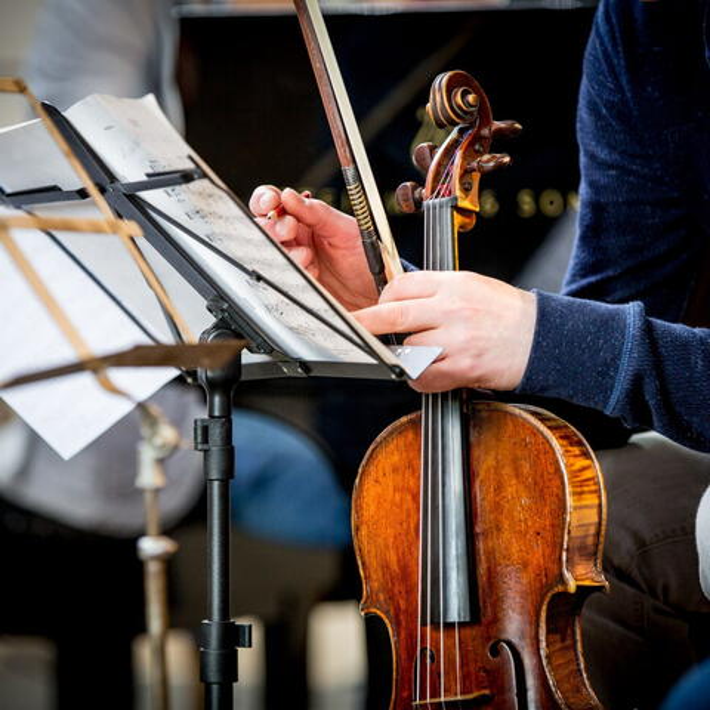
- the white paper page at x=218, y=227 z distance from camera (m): 0.987
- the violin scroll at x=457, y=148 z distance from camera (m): 1.194
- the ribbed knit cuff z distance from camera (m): 1.142
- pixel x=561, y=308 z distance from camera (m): 1.145
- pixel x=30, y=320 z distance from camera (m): 1.148
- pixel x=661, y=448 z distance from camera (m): 1.475
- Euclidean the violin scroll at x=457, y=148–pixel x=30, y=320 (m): 0.328
